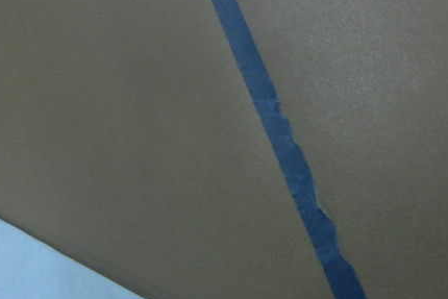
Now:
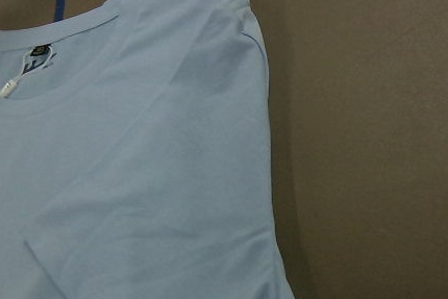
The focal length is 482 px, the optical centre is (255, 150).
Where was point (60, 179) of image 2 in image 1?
out of view
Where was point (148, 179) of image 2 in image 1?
out of view
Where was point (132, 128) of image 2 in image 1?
out of view
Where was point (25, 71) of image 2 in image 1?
out of view
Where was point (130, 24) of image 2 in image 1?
out of view
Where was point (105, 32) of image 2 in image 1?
out of view
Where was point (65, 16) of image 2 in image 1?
out of view
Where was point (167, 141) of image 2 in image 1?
out of view
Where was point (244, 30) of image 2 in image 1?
out of view
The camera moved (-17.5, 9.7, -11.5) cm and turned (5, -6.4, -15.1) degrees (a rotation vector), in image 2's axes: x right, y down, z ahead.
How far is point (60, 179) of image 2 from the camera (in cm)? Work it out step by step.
Same point in image 1: out of view, so can't triangulate
Depth ~ 37.0 cm
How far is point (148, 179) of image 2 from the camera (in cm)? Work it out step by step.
Same point in image 1: out of view, so can't triangulate
Depth ~ 34.5 cm
